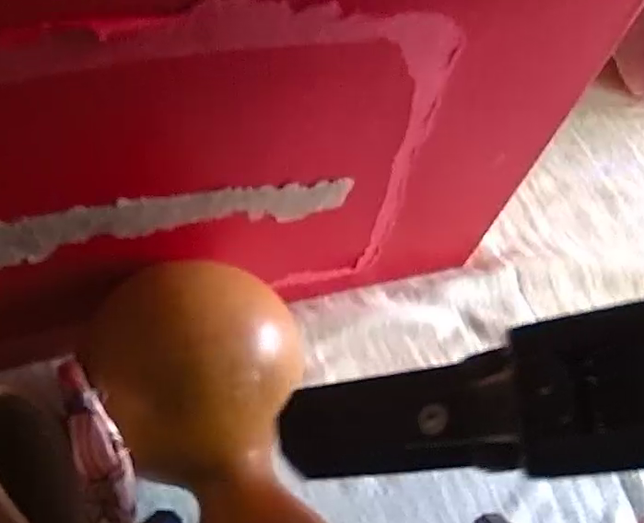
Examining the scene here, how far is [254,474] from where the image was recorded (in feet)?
0.460

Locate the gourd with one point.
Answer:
[216, 410]

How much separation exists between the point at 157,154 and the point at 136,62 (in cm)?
2.7

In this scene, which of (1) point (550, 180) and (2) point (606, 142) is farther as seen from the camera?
(2) point (606, 142)

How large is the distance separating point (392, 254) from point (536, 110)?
67 millimetres

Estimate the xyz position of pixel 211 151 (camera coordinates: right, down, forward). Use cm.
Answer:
(-2.4, -2.4, 14.5)

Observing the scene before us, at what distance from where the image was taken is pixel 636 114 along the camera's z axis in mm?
343

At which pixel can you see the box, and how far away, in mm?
(134, 133), 131 mm

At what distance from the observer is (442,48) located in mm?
144

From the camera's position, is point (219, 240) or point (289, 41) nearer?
point (289, 41)

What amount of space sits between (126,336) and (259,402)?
3.3 cm

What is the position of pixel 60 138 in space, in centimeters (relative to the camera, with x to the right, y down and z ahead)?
(-5.0, -2.4, 12.3)

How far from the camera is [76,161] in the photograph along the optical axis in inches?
5.13

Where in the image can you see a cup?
(14, 474)

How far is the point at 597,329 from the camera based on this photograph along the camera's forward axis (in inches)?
2.81

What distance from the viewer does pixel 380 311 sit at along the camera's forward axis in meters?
0.228

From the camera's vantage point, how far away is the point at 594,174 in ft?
0.988

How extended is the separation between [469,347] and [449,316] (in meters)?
0.013

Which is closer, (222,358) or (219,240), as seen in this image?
(222,358)

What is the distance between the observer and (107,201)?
144 mm
